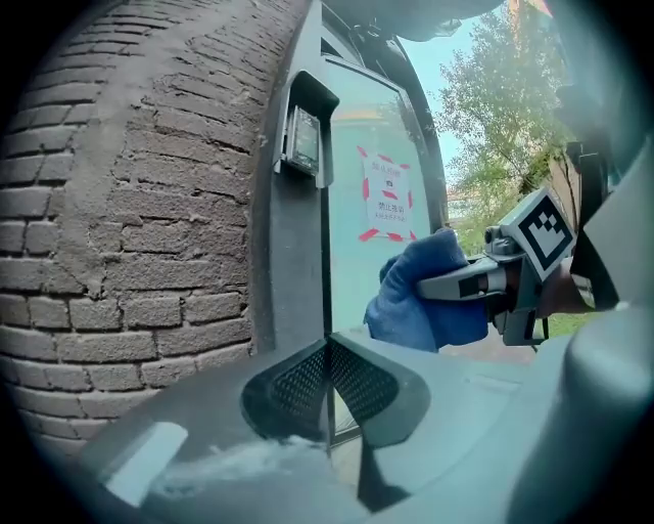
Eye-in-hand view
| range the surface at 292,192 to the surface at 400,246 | 59.3 centimeters |
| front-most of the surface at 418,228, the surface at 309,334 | the surface at 309,334 |
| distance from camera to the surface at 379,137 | 70.7 centimeters |
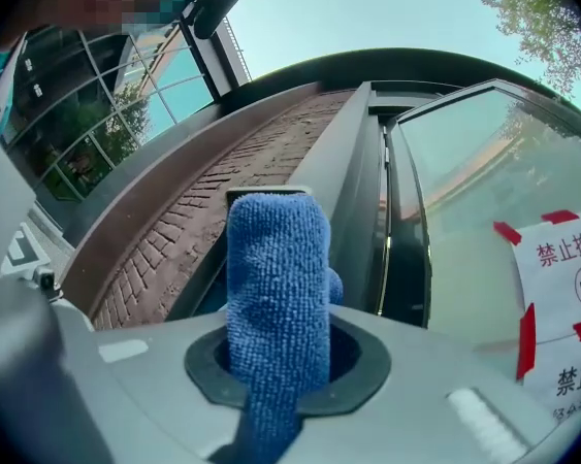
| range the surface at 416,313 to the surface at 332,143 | 44.1 centimeters |
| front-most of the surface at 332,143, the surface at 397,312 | the surface at 397,312 |
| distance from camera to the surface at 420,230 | 31.2 centimeters |
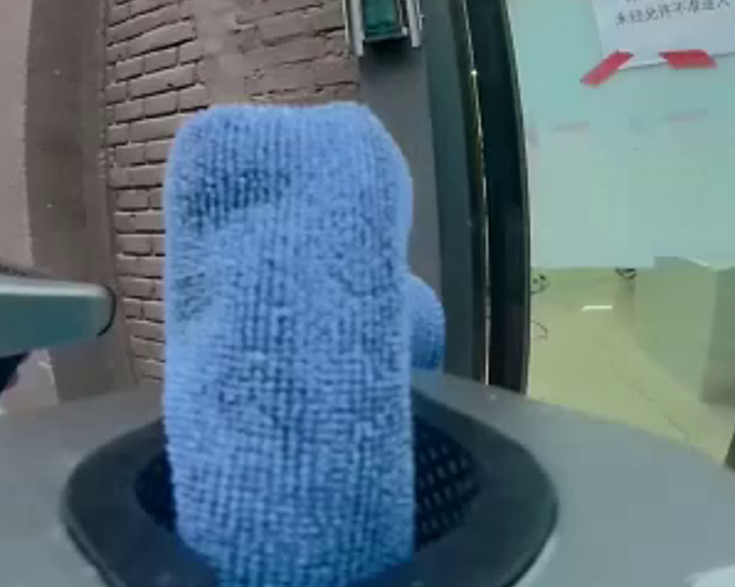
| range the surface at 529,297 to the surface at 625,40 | 54.9 centimeters |
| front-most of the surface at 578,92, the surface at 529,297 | the surface at 578,92 |
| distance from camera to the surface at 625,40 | 52.5 centimeters |
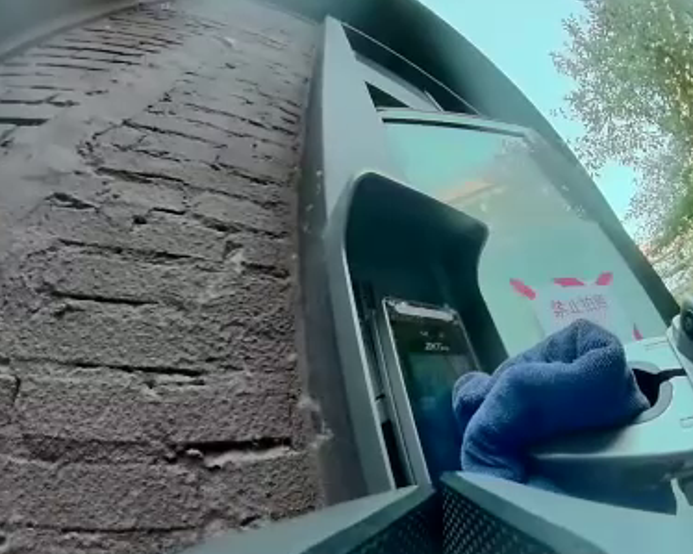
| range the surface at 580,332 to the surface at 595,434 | 5.3 centimeters |
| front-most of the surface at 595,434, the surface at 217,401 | the surface at 595,434 |
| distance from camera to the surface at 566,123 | 256.1 centimeters |
